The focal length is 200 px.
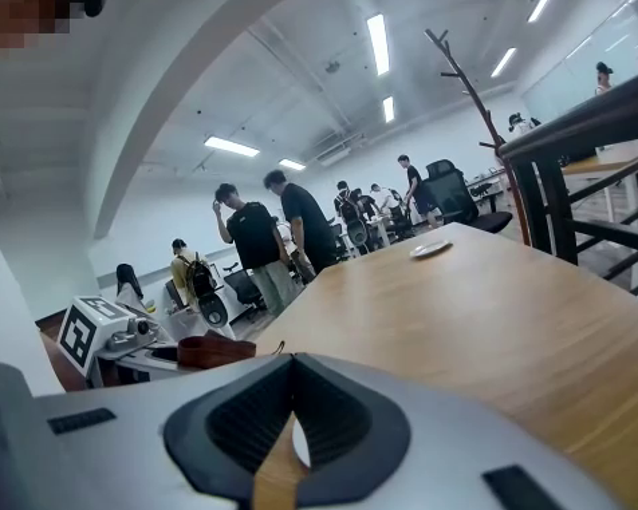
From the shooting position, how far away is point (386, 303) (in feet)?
1.852

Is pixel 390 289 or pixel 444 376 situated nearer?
pixel 444 376

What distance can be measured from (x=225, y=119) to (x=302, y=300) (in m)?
3.640

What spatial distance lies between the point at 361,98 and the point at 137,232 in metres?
5.315

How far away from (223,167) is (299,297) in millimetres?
4457

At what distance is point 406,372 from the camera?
0.961 feet

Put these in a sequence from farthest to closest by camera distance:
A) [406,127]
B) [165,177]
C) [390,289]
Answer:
1. [406,127]
2. [165,177]
3. [390,289]

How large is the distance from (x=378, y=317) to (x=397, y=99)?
19.785ft

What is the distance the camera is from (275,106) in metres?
3.237

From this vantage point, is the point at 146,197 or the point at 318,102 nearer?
the point at 146,197

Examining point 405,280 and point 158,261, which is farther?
point 158,261

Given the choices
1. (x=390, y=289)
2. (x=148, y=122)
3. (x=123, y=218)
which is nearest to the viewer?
(x=390, y=289)

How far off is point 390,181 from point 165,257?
5386mm

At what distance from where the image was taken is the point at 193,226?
137.10 inches

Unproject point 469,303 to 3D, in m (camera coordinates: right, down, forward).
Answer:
(0.328, 0.101, 0.389)

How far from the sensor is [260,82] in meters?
2.517

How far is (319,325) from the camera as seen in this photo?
0.585 meters

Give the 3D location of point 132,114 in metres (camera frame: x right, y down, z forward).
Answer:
(-1.217, -0.979, 0.858)

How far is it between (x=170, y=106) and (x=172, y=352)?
151.9 cm

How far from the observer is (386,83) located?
12.250 feet

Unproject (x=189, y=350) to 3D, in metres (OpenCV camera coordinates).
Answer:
(-0.126, 0.095, 0.164)

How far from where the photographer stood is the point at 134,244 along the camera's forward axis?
7.973 feet

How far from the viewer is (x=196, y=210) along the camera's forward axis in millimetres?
3599
